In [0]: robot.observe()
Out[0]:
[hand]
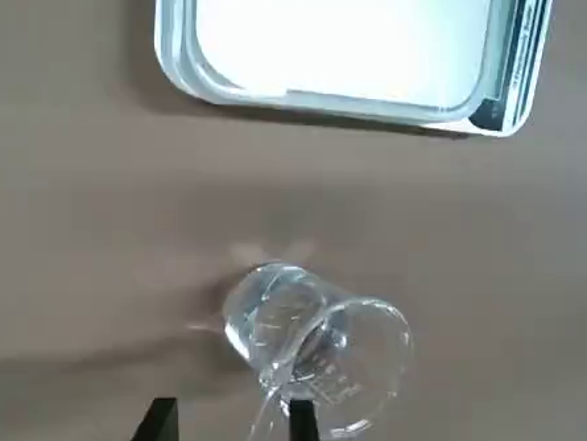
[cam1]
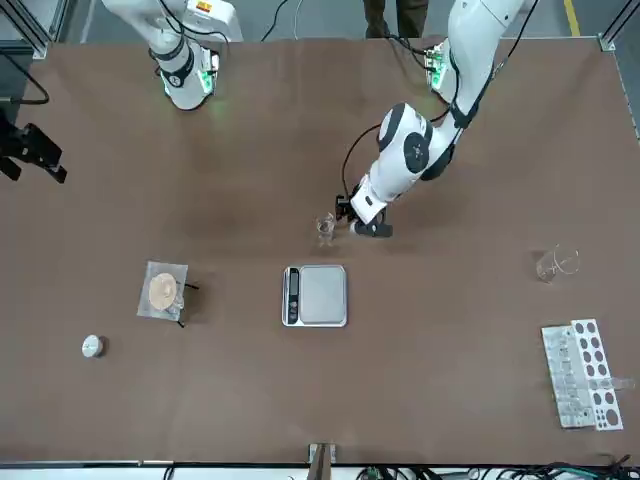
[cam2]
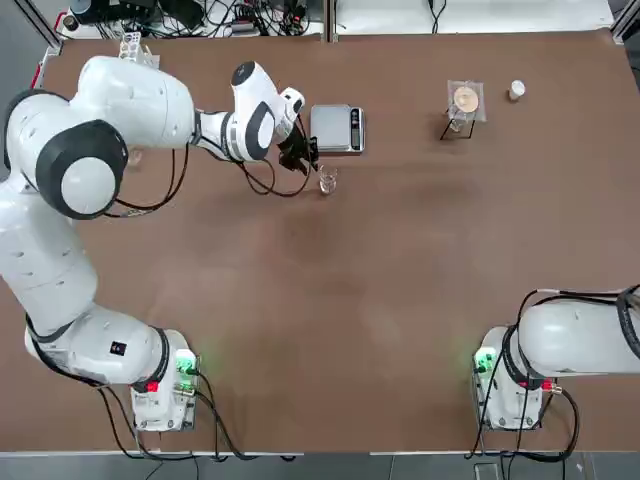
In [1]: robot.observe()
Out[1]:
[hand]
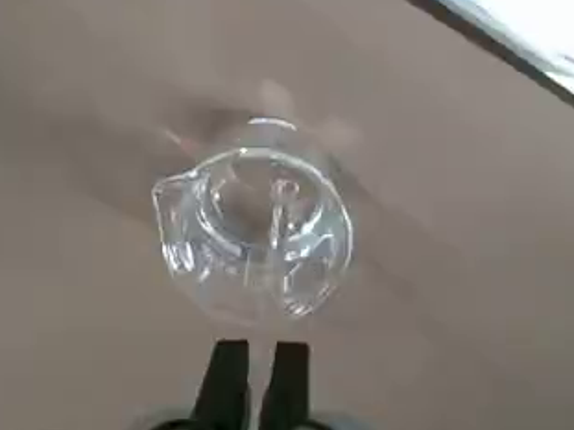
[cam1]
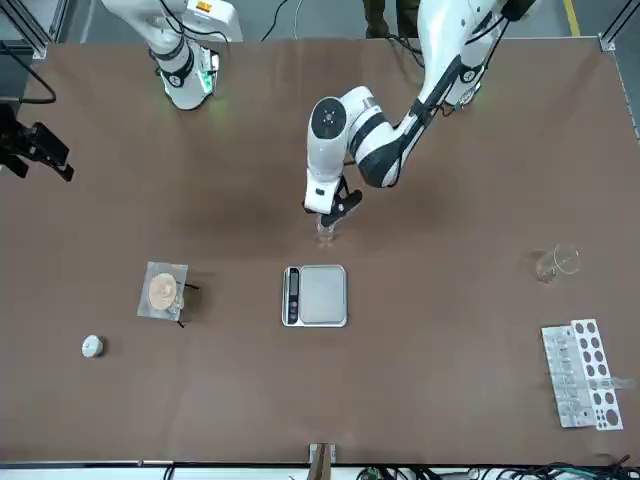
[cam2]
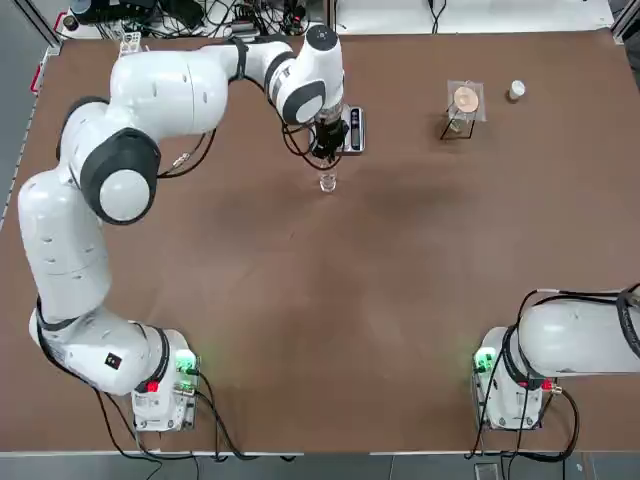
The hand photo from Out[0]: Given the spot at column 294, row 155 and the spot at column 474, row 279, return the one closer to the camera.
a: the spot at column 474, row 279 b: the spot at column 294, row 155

b: the spot at column 294, row 155

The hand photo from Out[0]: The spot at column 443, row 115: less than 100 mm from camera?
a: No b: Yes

a: No

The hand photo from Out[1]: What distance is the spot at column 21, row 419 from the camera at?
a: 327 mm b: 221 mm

a: 327 mm

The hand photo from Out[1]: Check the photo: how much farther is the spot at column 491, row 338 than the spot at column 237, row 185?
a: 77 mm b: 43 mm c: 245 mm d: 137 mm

b: 43 mm

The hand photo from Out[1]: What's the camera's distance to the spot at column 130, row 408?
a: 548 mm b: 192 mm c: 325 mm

c: 325 mm

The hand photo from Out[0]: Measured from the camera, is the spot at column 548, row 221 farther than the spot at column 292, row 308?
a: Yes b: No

a: Yes

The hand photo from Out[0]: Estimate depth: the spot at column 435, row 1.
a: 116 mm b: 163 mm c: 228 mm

c: 228 mm

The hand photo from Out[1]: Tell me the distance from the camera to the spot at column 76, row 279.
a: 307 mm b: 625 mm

a: 307 mm

